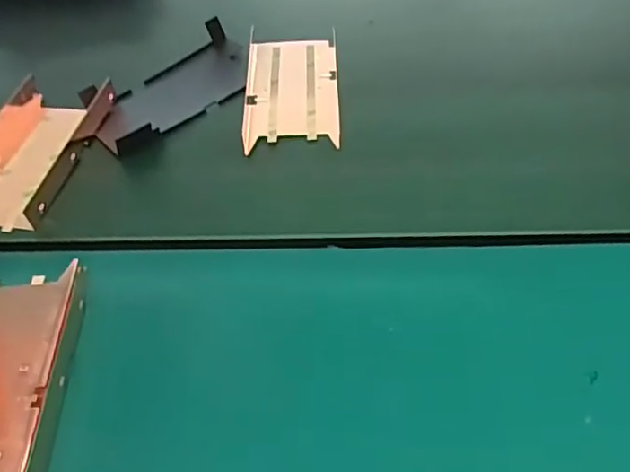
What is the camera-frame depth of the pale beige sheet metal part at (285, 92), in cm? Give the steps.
Edges: (334, 29), (334, 146)
True span parallel to the image plane ≈ 11.2 cm
Span in the image = 146 - 29 = 117 px
Focal length ≈ 570 px
Distance = focal length × true span / span in the image = 570 × 11.2 / 117 = 54.6 cm
